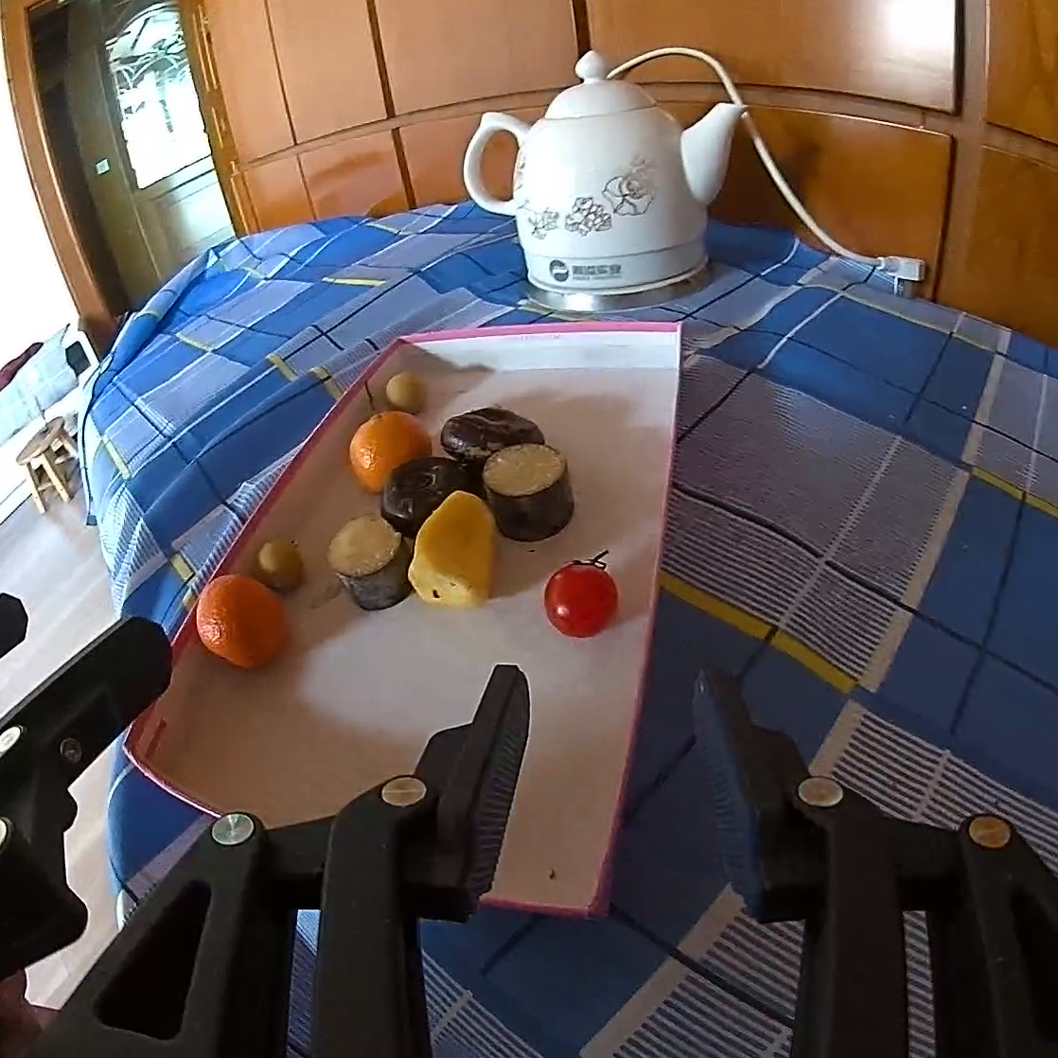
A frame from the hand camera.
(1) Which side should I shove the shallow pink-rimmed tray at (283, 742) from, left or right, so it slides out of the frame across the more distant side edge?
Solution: left
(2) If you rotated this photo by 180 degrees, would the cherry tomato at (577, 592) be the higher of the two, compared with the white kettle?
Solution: yes
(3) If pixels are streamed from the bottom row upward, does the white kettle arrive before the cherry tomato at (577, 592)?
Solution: no
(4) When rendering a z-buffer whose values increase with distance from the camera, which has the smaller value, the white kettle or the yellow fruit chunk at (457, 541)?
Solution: the yellow fruit chunk
